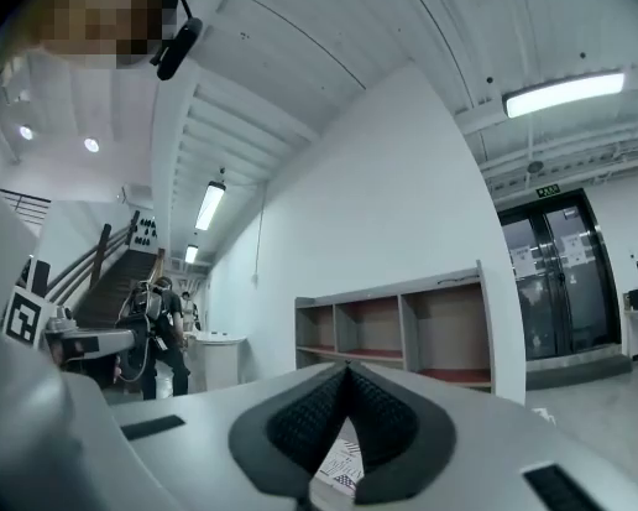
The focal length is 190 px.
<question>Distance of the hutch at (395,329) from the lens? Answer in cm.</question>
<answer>~67.7cm</answer>
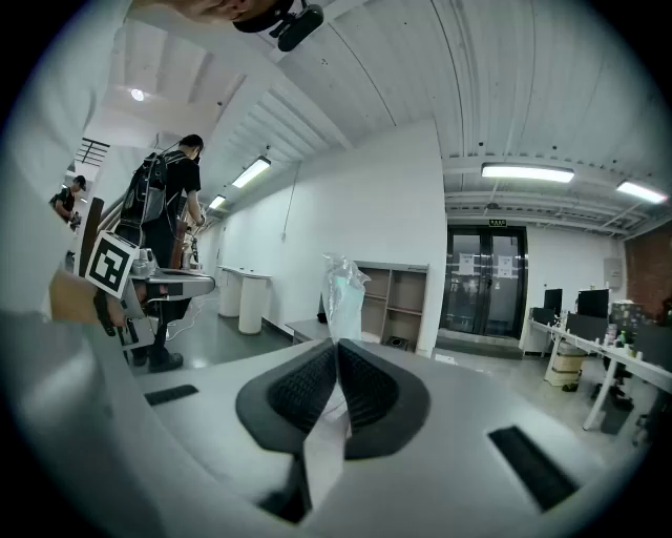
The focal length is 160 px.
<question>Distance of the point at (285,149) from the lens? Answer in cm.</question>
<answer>~216.7cm</answer>
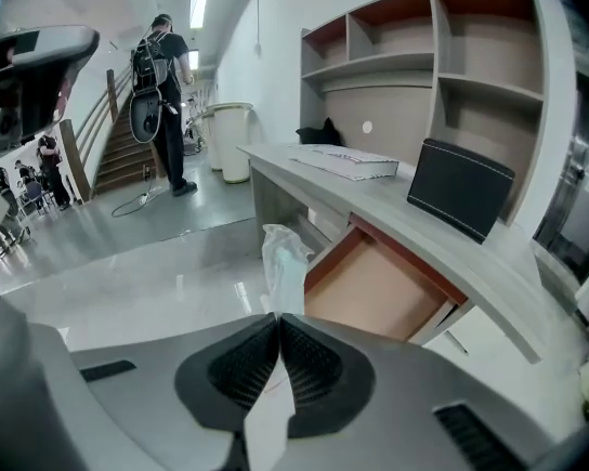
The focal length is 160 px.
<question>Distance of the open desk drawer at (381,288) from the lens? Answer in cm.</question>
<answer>~24.8cm</answer>
